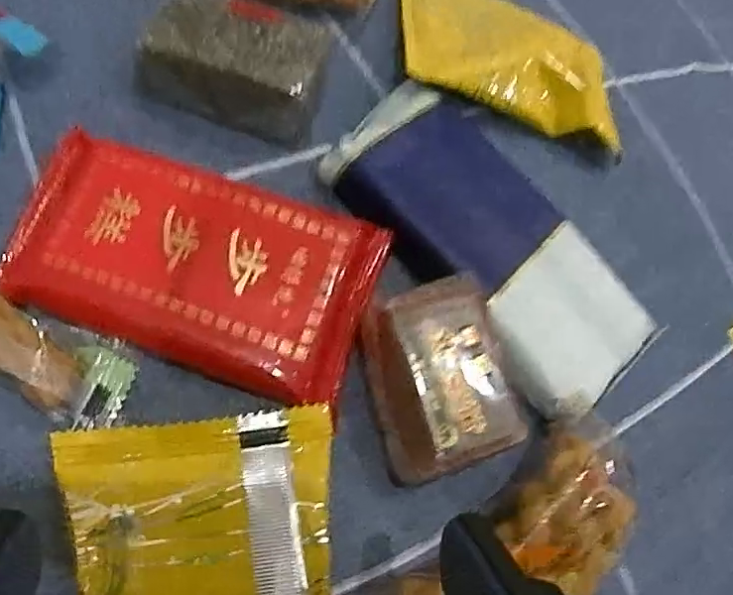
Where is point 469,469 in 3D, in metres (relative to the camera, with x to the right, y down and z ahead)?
(0.032, 0.050, 0.175)

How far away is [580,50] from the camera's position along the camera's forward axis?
242mm

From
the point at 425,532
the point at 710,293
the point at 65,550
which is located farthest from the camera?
the point at 710,293

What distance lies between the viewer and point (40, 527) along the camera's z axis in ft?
0.450

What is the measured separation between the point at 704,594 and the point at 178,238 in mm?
221

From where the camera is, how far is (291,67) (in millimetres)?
178

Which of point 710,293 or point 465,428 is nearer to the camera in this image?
point 465,428

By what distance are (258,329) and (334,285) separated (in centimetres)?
2.5

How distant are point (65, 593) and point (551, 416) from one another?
147mm

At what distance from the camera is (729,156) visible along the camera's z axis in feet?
0.884

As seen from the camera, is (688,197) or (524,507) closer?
(524,507)

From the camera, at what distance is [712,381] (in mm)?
214

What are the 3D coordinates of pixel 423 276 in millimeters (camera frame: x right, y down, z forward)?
(18, -7, 189)

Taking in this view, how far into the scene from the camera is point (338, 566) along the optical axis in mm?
155

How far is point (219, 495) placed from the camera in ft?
0.454

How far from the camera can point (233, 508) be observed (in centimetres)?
13.8

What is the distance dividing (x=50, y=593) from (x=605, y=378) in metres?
0.174
